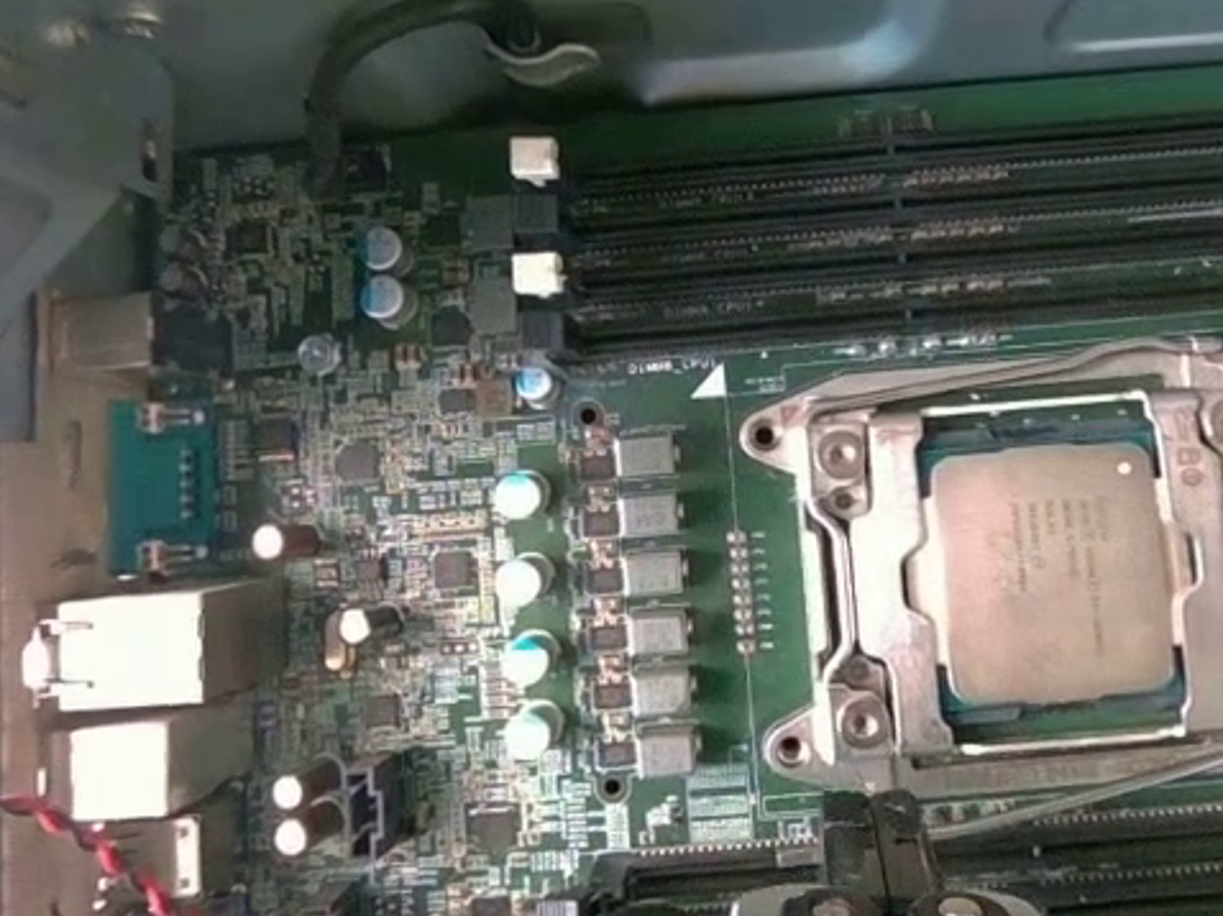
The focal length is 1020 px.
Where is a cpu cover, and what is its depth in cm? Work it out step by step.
Pixel: (858, 569)
Edge pixels: (1013, 362), (1064, 789)
Apparent size = sqrt((1064 - 1013)^2 + (789 - 362)^2) = 430 px
Physical size: about 7.5 cm
Depth = focal length * physical size / apparent size = 1020 * 7.5 / 430 = 17.8 cm
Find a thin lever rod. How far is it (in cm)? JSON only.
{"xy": [1132, 784], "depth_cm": 17.5}
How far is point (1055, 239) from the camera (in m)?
0.186
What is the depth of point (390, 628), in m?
0.180
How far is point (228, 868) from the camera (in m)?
0.175
